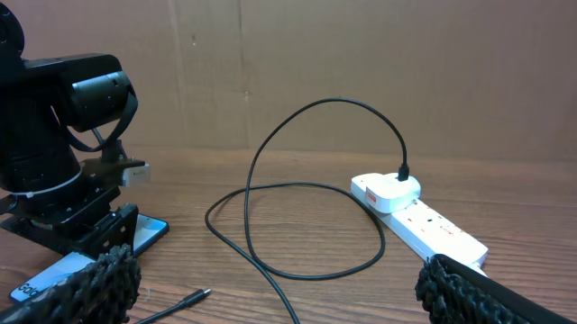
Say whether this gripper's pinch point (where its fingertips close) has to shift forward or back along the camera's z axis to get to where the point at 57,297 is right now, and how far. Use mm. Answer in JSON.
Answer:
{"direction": "back", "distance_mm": 31}

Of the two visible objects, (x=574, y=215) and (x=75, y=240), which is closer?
(x=75, y=240)

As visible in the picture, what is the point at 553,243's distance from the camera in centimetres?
36.6

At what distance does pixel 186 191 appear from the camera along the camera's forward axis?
0.496m

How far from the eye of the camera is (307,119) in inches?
24.16

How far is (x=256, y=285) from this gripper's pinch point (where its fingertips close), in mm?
246

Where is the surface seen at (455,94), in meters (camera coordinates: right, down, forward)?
(0.322, -0.127, 0.551)

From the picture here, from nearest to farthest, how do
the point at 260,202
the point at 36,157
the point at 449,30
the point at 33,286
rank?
1. the point at 36,157
2. the point at 33,286
3. the point at 260,202
4. the point at 449,30

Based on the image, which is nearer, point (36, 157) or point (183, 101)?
point (36, 157)

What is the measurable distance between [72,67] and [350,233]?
35.4cm

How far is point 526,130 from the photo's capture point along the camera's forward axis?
0.561 m

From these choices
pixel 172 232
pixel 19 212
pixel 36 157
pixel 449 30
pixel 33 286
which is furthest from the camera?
pixel 449 30

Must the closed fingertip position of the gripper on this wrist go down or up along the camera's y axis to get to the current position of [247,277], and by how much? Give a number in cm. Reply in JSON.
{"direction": "down", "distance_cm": 9.6}

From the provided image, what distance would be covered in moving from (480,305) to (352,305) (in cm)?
24.7

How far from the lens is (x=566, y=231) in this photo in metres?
0.385

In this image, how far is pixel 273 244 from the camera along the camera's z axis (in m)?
0.376

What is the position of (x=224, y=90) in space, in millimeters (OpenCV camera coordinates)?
(-129, -147, 612)

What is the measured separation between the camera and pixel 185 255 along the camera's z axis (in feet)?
1.180

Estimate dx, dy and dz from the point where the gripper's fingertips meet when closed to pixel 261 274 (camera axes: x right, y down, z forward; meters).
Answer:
(-0.028, 0.094, 0.235)

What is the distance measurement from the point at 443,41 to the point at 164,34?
528 mm

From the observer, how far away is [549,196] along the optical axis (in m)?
0.461

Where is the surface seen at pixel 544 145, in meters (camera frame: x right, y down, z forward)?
(0.508, -0.030, 0.568)

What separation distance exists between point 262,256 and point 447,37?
486mm

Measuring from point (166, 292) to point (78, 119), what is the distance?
0.635 feet

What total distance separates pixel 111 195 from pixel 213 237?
137 millimetres

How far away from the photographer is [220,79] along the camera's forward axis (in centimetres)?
60.4
